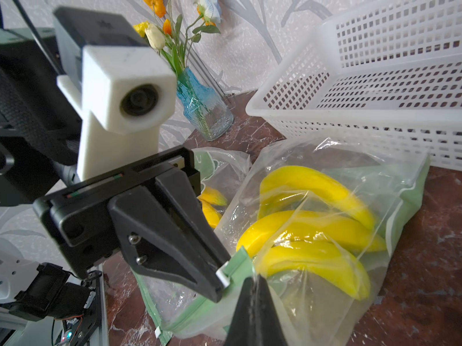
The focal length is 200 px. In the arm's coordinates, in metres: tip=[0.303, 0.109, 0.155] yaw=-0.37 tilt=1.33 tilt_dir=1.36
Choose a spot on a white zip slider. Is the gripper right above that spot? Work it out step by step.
White zip slider: pixel (222, 276)
Spot straight below the gripper: (341, 341)
Gap right in the image ~ -0.022 m
Gap up in the image ~ 0.010 m
Image right, in the arm's axes = (cos(yaw), sin(yaw)) = (cos(-0.37), sin(-0.37)) = (0.932, -0.362)
Image up, in the arm's axes = (-sin(yaw), cos(yaw)) = (0.362, 0.932)
Move = gap right * image right + gap up * image up = -0.022 * (0.932, -0.362) + 0.010 * (0.362, 0.932) = (-0.017, 0.017) m
Target = tip + move = (0.303, 0.109) + (-0.017, 0.017) = (0.286, 0.126) m
Distance to move = sqrt((-0.017)**2 + 0.017**2) = 0.024 m
Lined up (within 0.02 m)? 0.024 >= 0.02, so no
